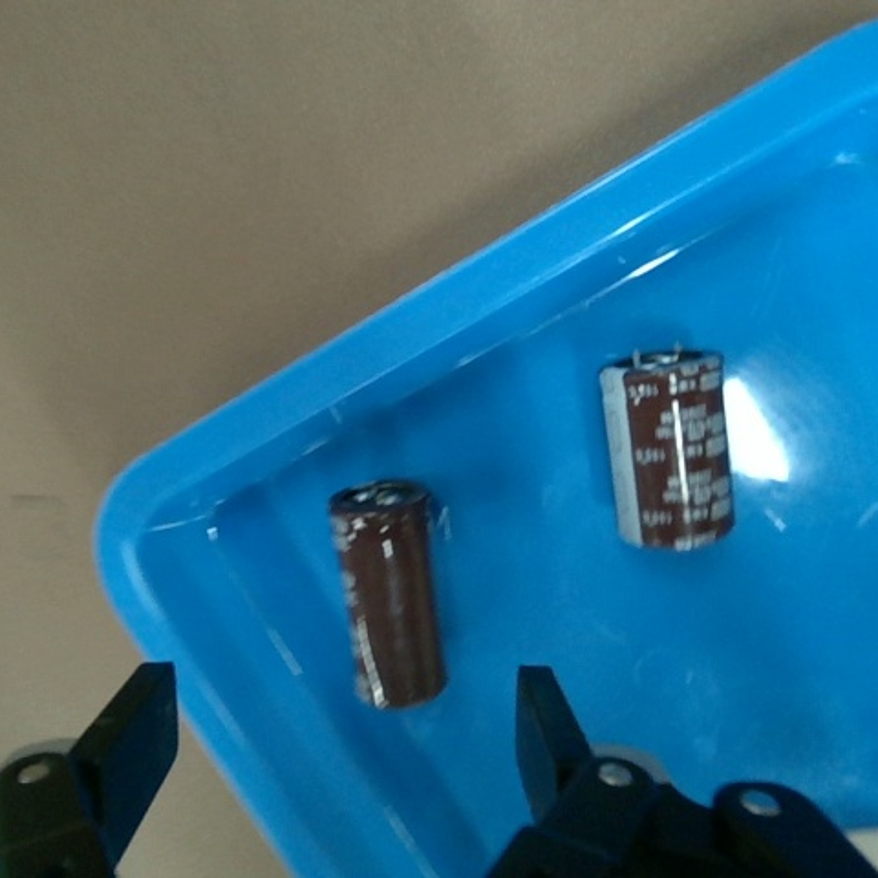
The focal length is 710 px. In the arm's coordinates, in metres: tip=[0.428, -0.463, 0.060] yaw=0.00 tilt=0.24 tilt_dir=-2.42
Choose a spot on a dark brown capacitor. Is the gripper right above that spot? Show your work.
Dark brown capacitor: pixel (381, 516)
Spot straight below the gripper: (377, 634)
Offset right in the image ≈ 0.002 m
Offset up in the image ≈ 0.035 m
Image right, in the arm's axes = (cos(yaw), sin(yaw)) = (cos(0.00), sin(0.00)) = (1.000, 0.000)
Image up, in the arm's axes = (-sin(yaw), cos(yaw)) = (0.000, 1.000)
Move = offset right × image right + offset up × image up = 0.002 × (1.000, 0.000) + 0.035 × (0.000, 1.000) = (0.002, 0.035) m
Target = tip + move = (0.428, -0.463) + (0.002, 0.035) = (0.430, -0.428) m
Length of the move = √(0.002² + 0.035²) = 0.035 m
Lined up (within 0.02 m)? 0.035 ≥ 0.02, so no
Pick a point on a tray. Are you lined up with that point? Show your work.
Tray: pixel (789, 236)
Spot straight below the gripper: (377, 634)
Offset right in the image ≈ 0.105 m
Offset up in the image ≈ 0.106 m
Image right, in the arm's axes = (cos(yaw), sin(yaw)) = (cos(0.00), sin(0.00)) = (1.000, 0.000)
Image up, in the arm's axes = (-sin(yaw), cos(yaw)) = (0.000, 1.000)
Move = offset right × image right + offset up × image up = 0.105 × (1.000, 0.000) + 0.106 × (0.000, 1.000) = (0.105, 0.106) m
Target = tip + move = (0.428, -0.463) + (0.105, 0.106) = (0.533, -0.357) m
Length of the move = √(0.105² + 0.106²) = 0.149 m
Lined up (within 0.02 m)? 0.149 ≥ 0.02, so no
